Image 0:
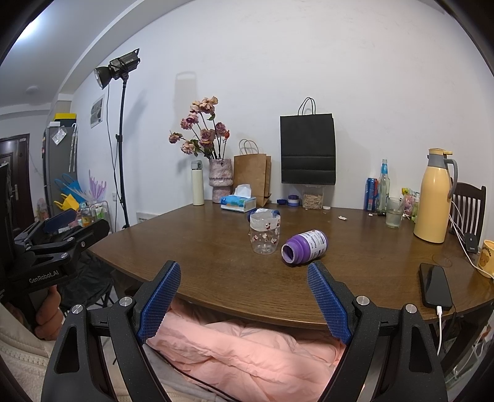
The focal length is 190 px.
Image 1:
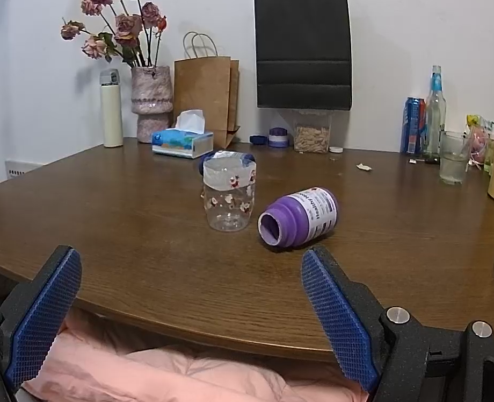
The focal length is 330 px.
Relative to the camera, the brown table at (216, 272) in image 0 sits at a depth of 37.3 centimetres.
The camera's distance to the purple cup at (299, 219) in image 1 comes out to 39.0 centimetres.
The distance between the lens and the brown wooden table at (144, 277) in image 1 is 34.4 centimetres.
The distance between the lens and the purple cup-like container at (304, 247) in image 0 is 36.9 centimetres.
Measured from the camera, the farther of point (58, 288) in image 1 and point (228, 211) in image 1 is point (228, 211) in image 1.
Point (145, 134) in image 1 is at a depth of 98.7 centimetres.
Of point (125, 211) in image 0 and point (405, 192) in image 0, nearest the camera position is point (405, 192) in image 0.
